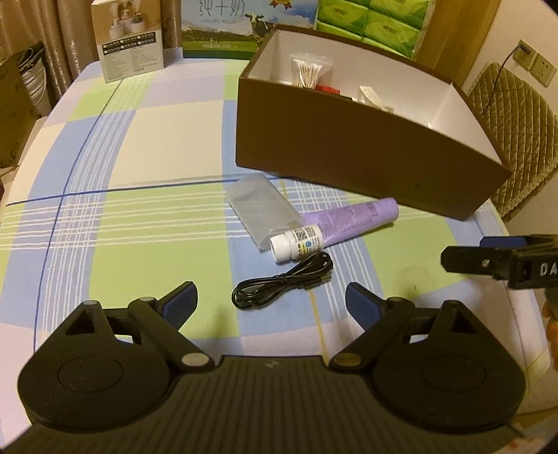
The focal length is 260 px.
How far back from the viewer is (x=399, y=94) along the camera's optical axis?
404mm

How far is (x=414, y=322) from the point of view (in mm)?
81

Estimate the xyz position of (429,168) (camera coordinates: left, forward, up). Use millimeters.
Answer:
(-177, 250, 61)

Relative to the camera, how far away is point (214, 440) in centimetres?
3.5

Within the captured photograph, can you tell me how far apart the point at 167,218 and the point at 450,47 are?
3.172 ft

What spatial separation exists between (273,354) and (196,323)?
0.07 meters

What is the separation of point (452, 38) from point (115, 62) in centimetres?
96.2

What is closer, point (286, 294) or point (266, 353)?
point (266, 353)

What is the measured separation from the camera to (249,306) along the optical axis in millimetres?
217

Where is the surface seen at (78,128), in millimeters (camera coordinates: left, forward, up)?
(321, 323, 157)

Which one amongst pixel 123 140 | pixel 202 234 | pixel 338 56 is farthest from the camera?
pixel 338 56

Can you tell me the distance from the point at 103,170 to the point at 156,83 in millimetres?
226

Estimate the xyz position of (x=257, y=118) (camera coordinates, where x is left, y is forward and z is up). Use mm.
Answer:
(15, 245, 103)

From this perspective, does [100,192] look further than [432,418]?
Yes

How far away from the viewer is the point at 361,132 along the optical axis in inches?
9.26

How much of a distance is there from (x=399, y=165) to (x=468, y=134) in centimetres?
19.7

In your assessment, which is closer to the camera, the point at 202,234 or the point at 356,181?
the point at 202,234

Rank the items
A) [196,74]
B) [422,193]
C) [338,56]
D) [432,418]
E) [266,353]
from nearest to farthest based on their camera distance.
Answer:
[432,418], [266,353], [422,193], [338,56], [196,74]

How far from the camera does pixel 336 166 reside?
0.921 feet

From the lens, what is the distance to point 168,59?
0.46 m

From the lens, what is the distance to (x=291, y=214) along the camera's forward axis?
258mm

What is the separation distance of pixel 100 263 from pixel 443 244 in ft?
1.32

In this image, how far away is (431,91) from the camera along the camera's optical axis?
1.237 feet
